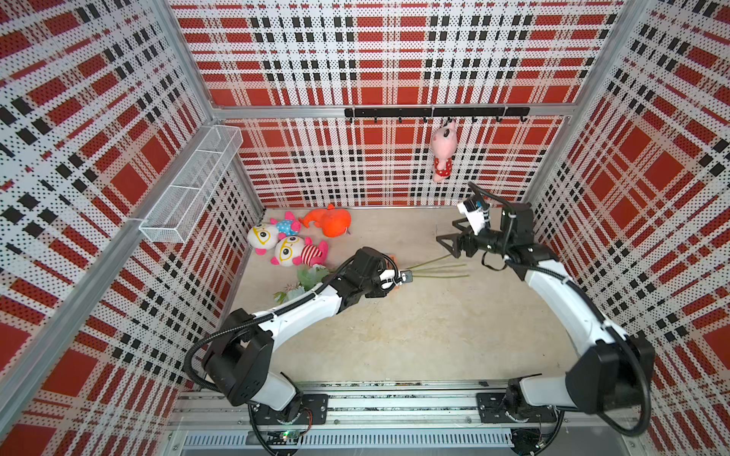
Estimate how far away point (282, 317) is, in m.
0.486
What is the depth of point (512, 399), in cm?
66.4
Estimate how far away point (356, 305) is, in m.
0.945
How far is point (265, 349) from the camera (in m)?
0.424
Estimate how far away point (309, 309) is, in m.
0.537
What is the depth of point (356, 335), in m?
0.883
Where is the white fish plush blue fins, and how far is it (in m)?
(261, 236), 1.046 m
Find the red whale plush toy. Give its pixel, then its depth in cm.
(333, 221), 109.8 cm
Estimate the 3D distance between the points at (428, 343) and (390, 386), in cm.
17.0
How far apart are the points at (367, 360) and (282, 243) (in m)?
0.509
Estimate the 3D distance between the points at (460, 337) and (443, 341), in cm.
5.7
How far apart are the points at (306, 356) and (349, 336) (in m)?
0.142
